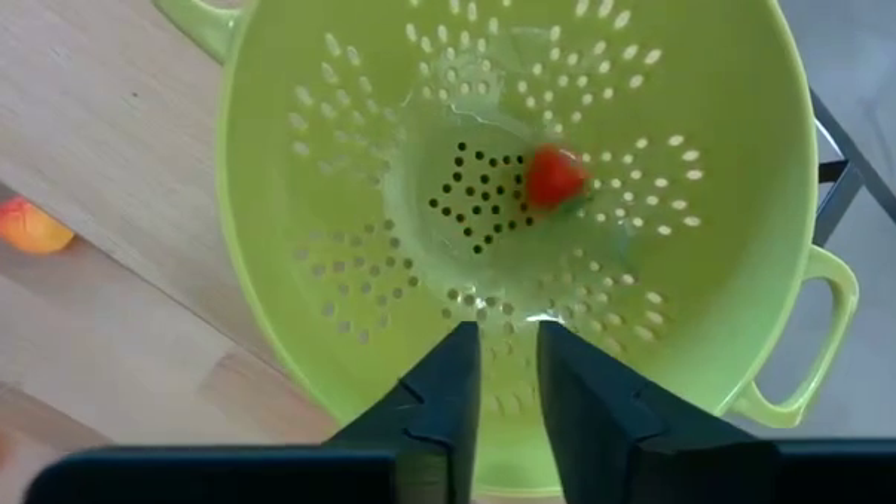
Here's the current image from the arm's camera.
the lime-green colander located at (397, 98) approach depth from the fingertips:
0.063 metres
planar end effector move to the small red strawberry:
right: 0.019 metres; up: 0.026 metres
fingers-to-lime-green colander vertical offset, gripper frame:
up: 0.051 metres
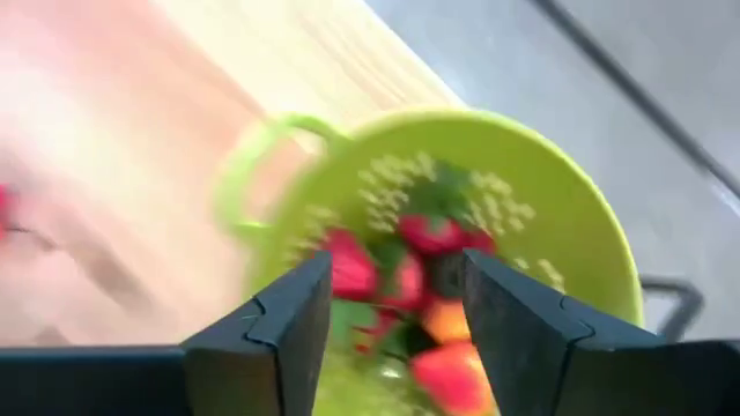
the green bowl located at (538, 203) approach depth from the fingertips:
0.065 metres
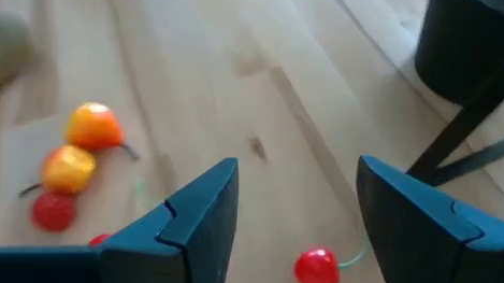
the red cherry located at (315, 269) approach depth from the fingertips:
0.054 metres
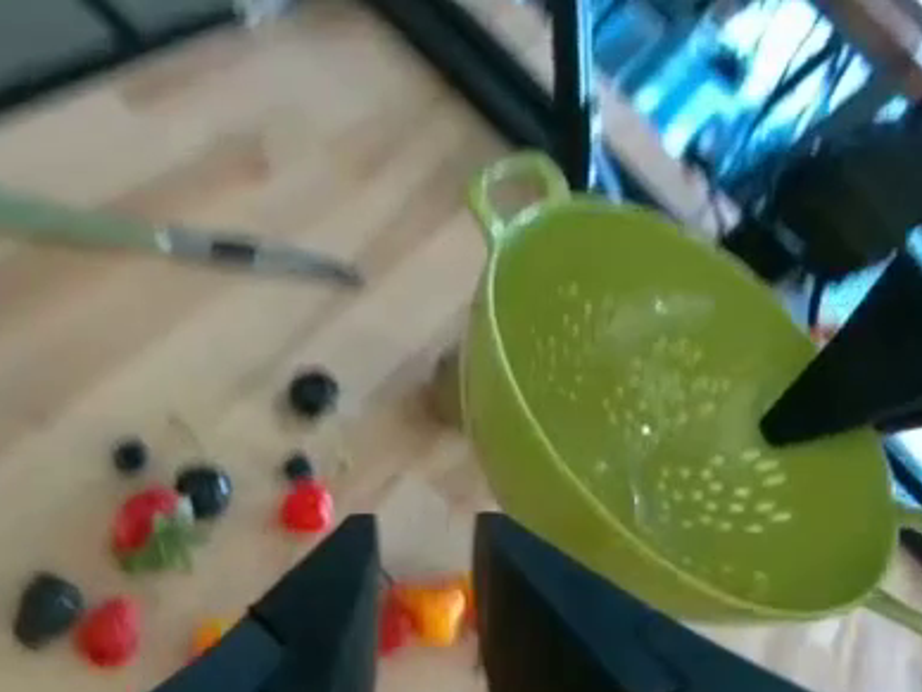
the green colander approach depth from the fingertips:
0.183 metres
